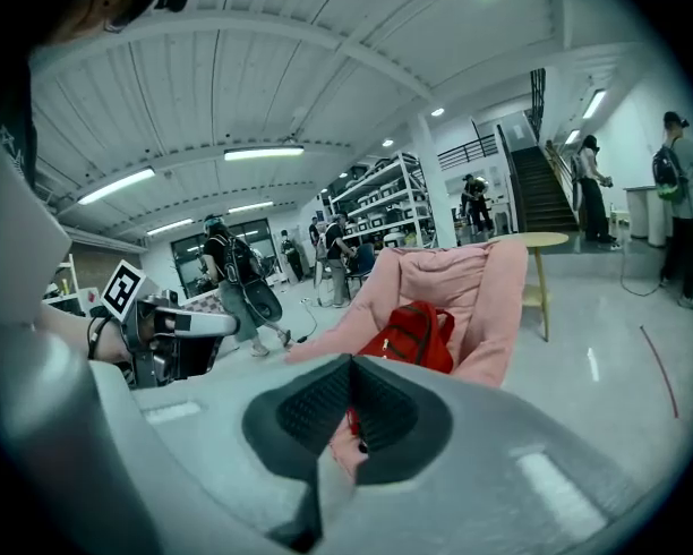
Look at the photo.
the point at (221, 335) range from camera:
17 cm
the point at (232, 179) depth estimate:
299 cm
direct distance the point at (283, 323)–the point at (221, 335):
268 cm
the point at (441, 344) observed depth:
45 cm
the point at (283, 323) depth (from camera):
262 cm
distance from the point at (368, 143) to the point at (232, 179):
296 cm
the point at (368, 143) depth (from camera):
287 cm
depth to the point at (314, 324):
237 cm
